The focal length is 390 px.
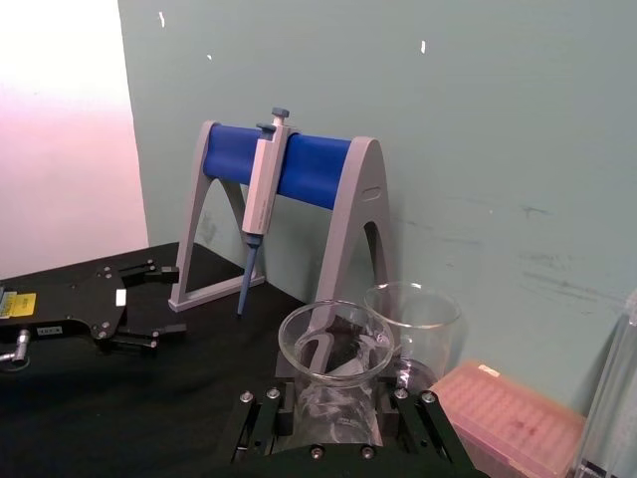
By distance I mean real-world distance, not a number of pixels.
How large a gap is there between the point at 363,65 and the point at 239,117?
0.891 feet

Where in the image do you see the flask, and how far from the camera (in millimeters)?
(336, 344), 169 millimeters

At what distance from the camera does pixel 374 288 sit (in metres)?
0.423

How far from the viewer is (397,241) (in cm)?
46.8

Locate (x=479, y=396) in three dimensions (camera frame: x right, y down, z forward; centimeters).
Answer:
(15.0, 14.5, 35.8)

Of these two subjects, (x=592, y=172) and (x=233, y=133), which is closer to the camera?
(x=592, y=172)

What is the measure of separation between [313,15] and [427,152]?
0.237 metres

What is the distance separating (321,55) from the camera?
49.1cm

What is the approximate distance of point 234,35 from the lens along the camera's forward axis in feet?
2.020

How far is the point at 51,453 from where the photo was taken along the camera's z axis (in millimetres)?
344

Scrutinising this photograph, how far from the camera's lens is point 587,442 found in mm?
341

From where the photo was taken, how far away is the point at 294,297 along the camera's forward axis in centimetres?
63.9

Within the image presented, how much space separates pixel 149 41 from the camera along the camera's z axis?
830mm

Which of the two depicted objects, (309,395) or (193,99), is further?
(193,99)

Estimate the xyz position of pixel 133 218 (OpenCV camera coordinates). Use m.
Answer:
(-0.492, -0.056, 1.056)

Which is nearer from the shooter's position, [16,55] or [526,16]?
[526,16]

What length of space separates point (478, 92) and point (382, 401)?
12.63 inches

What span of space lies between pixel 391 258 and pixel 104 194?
846 mm
